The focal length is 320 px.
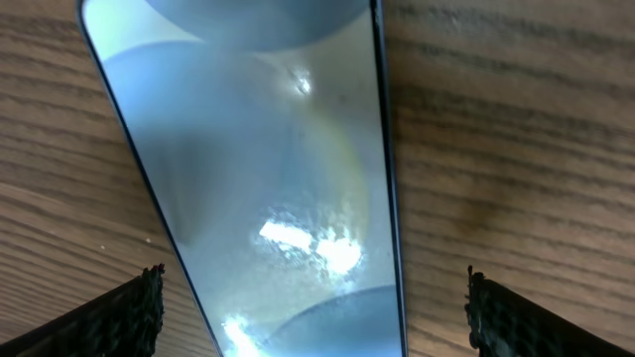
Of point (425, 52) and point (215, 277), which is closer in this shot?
point (425, 52)

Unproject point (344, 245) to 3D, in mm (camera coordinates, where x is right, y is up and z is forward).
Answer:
(9, -21, 104)

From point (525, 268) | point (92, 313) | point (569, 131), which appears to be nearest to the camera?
point (92, 313)

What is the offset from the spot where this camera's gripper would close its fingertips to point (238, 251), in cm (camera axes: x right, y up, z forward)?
(-2.6, 0.9, 1.4)

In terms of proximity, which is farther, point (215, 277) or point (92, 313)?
point (215, 277)

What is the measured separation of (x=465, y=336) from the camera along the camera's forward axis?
0.417ft

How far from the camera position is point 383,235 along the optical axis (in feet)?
0.333

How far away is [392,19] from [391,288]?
8.3 centimetres

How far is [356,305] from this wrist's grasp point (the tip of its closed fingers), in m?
0.026

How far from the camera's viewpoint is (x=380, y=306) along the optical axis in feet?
0.372

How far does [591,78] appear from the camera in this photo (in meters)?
0.086

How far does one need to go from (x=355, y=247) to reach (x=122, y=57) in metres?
0.086

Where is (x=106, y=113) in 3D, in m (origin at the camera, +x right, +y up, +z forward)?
(-0.066, 0.021, 0.100)

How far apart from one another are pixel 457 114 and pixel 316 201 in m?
0.048

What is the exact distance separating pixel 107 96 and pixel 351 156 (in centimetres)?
7.6

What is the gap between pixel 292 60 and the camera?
0.269ft

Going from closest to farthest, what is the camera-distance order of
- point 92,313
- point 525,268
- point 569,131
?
point 92,313, point 569,131, point 525,268

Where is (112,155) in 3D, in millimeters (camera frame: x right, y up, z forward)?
(-68, 8, 106)

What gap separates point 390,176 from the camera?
0.098m

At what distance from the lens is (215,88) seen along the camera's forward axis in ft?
0.284

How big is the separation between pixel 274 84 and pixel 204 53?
1.9 centimetres

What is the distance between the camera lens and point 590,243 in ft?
0.348

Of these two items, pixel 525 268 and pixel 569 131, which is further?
pixel 525 268

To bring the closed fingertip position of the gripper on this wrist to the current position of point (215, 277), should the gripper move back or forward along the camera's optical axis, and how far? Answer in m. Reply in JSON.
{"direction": "forward", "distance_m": 0.021}

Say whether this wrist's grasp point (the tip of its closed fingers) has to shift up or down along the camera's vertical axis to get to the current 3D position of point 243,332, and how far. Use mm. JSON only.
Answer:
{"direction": "down", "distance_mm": 27}

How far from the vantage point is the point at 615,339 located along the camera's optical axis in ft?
0.400

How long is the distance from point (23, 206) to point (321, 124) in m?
0.116
